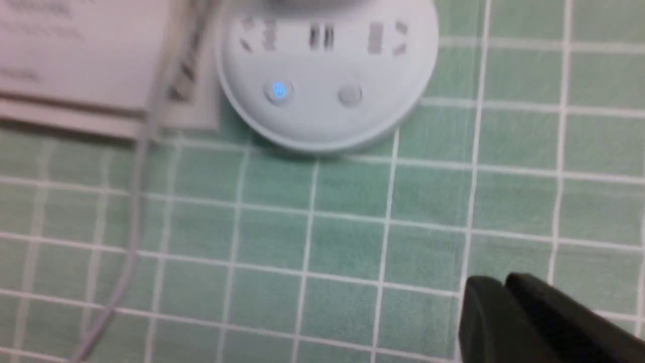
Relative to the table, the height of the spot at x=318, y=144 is 2.4 cm.
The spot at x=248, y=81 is 2.7 cm above the table.
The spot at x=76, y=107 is 2.6 cm above the table.
